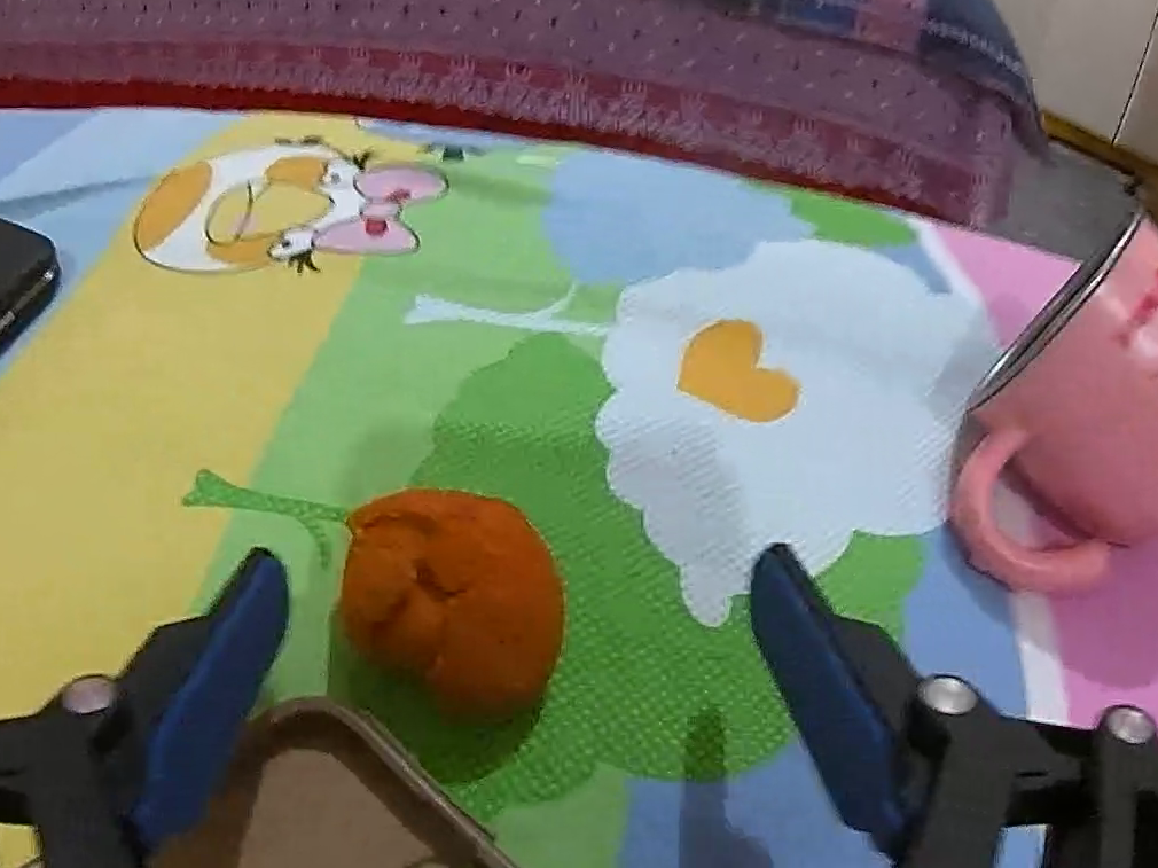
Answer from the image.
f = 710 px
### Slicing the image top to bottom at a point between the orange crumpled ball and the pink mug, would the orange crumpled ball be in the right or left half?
left

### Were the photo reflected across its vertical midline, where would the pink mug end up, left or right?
left

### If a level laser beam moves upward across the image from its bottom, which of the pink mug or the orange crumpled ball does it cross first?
the orange crumpled ball

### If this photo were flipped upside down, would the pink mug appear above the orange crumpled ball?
no

